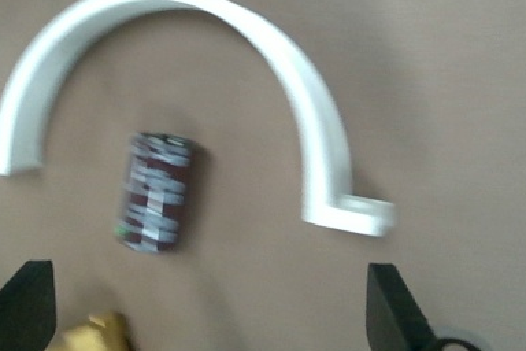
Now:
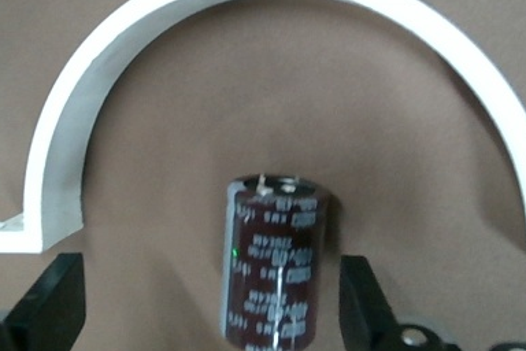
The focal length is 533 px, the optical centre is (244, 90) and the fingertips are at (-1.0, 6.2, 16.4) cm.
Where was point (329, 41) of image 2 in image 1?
[217, 45]
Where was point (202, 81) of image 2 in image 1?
[133, 64]
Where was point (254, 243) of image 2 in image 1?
[142, 173]
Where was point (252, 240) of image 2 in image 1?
[141, 171]
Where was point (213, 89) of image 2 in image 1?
[139, 70]
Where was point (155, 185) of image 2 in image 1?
[94, 135]
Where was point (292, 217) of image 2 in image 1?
[171, 159]
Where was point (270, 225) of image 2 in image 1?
[156, 163]
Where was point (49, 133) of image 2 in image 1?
[19, 93]
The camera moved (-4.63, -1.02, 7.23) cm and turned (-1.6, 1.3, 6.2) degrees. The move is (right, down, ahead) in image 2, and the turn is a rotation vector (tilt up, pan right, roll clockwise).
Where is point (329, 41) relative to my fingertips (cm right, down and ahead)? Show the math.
Same point in image 1: (217, 45)
Lens distortion: small
With the camera's turn undone = (217, 45) rotated by (1.6, -1.3, -6.2) degrees = (199, 34)
Parallax in x = 199 - 329 = -130 px
Pixels from centre = 199 - 244 = -45 px
Depth = (focal length * move right - pixels from centre * move ahead) / parallax = (533 * (-4.63) - (-45) * 7.23) / (-130) = (-2467.79 - (-325.35)) / (-130) = -2142.44 / (-130) = 16.5 cm
Right of the camera = (x - centre x) * depth / focal length = (329 - 244) * 16.5 / 533 = 2.6 cm
Down from the camera = (y - centre y) * depth / focal length = (41 - 90) * 16.5 / 533 = -1.5 cm
From the fingertips = (right, down, depth) - fingertips = (2.6, -1.5, 16.5) - (-1.0, 6.2, 16.4) = (3.6, -7.7, 0.1) cm
Would closing now pinch that exact spot? no
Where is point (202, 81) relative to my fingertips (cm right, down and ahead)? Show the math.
Same point in image 1: (133, 64)
Lens distortion: small
With the camera's turn undone = (133, 64) rotated by (1.6, -1.3, -6.2) degrees = (117, 62)
Parallax in x = 117 - 202 = -85 px
Pixels from centre = 117 - 244 = -127 px
Depth = (focal length * move right - pixels from centre * move ahead) / parallax = (533 * (-4.63) - (-127) * 7.23) / (-85) = (-2467.79 - (-918.21)) / (-85) = -1549.58 / (-85) = 18.2 cm
Right of the camera = (x - centre x) * depth / focal length = (202 - 244) * 18.2 / 533 = -1.4 cm
Down from the camera = (y - centre y) * depth / focal length = (81 - 90) * 18.2 / 533 = -0.3 cm
From the fingertips = (right, down, depth) - fingertips = (-1.4, -0.3, 18.2) - (-1.0, 6.2, 16.4) = (-0.4, -6.5, 1.8) cm
Would closing now pinch that exact spot? no
